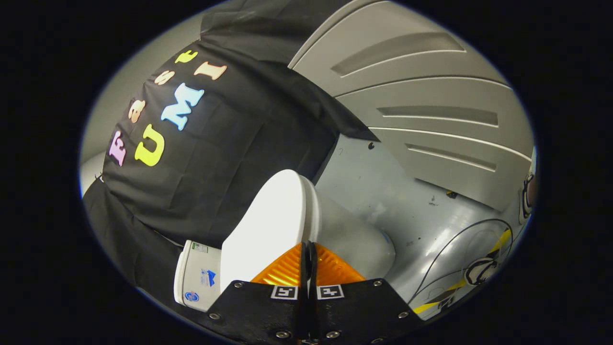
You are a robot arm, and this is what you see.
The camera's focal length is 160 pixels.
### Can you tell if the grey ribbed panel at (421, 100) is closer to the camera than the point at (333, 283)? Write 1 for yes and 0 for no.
0

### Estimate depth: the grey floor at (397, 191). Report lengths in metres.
0.527 metres

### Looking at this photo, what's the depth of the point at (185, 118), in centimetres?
75.9 centimetres

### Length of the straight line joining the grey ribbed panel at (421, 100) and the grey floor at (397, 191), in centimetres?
45.9 centimetres

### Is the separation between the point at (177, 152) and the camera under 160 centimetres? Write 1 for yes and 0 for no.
1

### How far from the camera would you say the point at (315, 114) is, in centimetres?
105.0 centimetres

